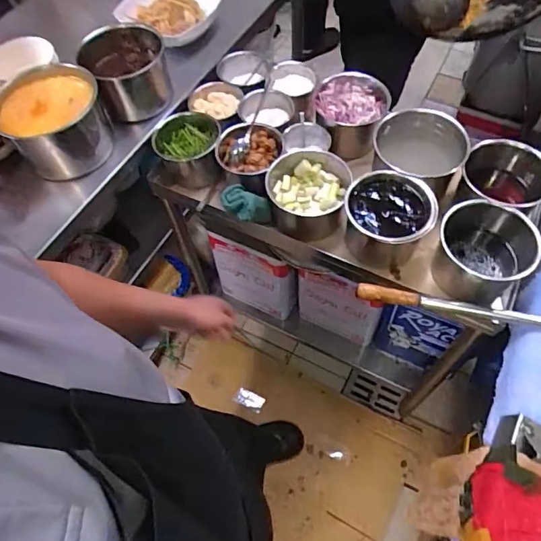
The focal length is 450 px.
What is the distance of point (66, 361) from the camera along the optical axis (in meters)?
0.251

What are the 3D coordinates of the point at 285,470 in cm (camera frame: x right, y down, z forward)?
(4.5, 59.4, 133.8)

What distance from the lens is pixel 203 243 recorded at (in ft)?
4.525

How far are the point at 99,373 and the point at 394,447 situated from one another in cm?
128.4

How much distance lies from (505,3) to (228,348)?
1.237m

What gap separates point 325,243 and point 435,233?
0.676 feet

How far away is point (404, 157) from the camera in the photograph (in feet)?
3.061

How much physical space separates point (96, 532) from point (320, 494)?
47.73 inches

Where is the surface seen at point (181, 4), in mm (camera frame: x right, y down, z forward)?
(-208, -622, 1054)

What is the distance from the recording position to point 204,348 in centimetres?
155.8

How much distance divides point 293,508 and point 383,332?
57.5cm

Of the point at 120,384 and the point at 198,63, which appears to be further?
the point at 198,63

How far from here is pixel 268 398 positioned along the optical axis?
4.918ft

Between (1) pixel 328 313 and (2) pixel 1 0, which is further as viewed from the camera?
(2) pixel 1 0

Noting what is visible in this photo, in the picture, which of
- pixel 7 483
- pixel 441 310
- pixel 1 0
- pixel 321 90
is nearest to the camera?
pixel 7 483

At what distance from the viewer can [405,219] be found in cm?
78.7

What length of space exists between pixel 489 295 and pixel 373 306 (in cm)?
31.6

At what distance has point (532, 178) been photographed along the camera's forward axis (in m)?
0.824

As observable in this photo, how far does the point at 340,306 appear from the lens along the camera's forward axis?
1.174 m

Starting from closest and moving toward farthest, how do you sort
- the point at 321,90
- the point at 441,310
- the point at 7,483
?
the point at 7,483 < the point at 441,310 < the point at 321,90

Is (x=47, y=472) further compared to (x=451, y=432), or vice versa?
(x=451, y=432)

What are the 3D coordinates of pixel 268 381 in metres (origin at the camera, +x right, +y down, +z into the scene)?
(-0.008, 0.373, 1.519)

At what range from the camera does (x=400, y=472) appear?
4.330 ft
